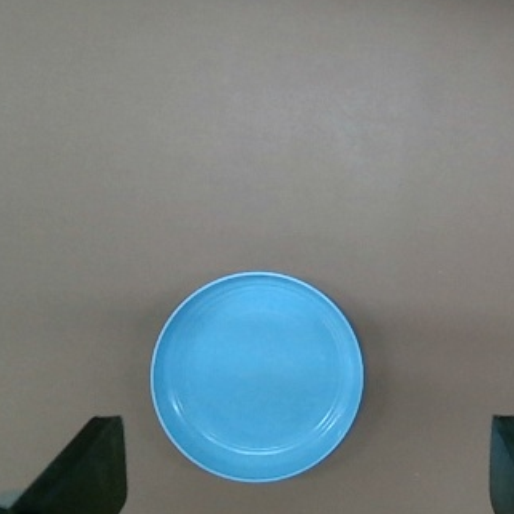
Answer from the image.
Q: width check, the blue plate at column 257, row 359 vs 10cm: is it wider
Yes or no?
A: Yes
